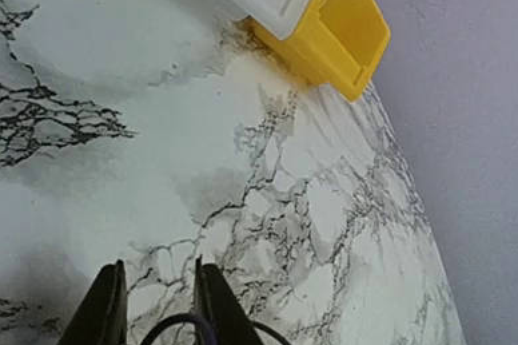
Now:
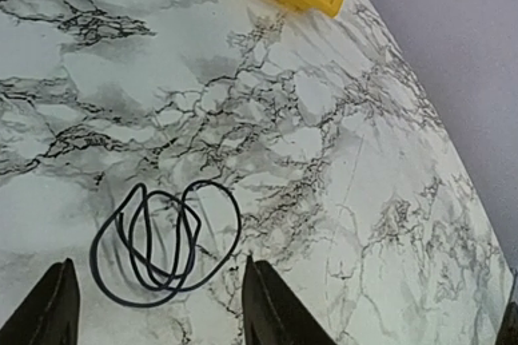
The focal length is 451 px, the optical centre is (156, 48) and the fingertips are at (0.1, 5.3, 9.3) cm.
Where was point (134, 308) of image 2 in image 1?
out of view
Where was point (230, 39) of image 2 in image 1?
[237, 137]
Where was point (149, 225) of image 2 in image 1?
out of view
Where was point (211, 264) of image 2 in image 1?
out of view
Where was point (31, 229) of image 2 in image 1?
out of view
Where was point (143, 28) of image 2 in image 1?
[115, 125]
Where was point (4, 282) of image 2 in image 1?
out of view
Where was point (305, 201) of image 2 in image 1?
out of view
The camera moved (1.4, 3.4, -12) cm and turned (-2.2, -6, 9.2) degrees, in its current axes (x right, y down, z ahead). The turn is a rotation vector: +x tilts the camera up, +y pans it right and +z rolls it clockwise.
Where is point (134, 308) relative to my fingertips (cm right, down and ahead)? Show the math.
Same point in image 1: out of view, so can't triangulate
Depth by eye ≈ 16.5 cm
Right of the camera ≈ -0.9 cm
Down from the camera ≈ 10.7 cm
Offset = (right, down, depth) − fingertips = (-0.9, 10.7, 16.5) − (0.1, 5.3, 9.3) = (-1.0, 5.4, 7.2) cm
Is that point where the fingertips would close? no
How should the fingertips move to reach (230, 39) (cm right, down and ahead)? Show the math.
Same point in image 1: (237, 137)
Lens distortion: small
With the camera's turn undone = (237, 137) rotated by (2.2, 6, -9.2) degrees = (298, 103)
Disparity in x = 298 − 230 = 68 px
Pixels from centre = 298 − 156 = 142 px
Depth = (focal length × move right − pixels from centre × move ahead) / disparity = (451 × 1.4 − 142 × (-12)) / 68 = (631.4 − (-1704)) / 68 = 2335.4 / 68 = 34.3 cm
Right of the camera = (x − centre x) × depth / focal length = (230 − 156) × 34.3 / 451 = 5.6 cm
Down from the camera = (y − centre y) × depth / focal length = (39 − 48) × 34.3 / 451 = -0.7 cm
Offset = (right, down, depth) − fingertips = (5.6, -0.7, 34.3) − (0.1, 5.3, 9.3) = (5.5, -6.0, 25.0) cm
Is that point where the fingertips would close? no
